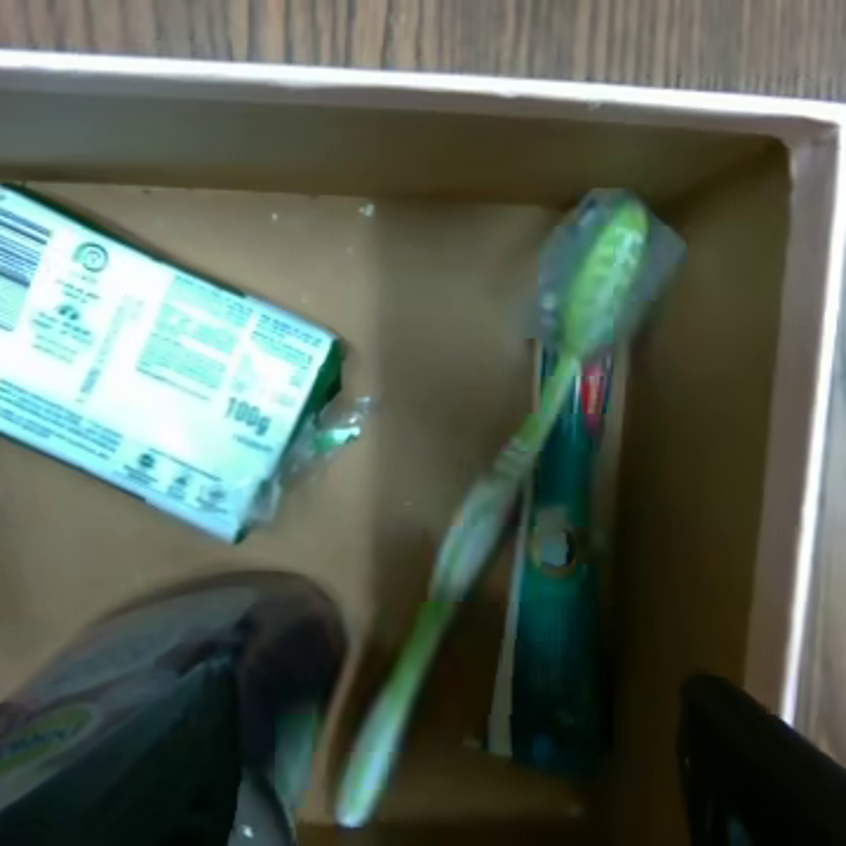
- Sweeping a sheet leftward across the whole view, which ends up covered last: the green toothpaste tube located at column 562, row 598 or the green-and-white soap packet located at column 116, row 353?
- the green-and-white soap packet
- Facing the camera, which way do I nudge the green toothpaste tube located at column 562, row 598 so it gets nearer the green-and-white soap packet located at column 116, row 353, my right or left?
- right
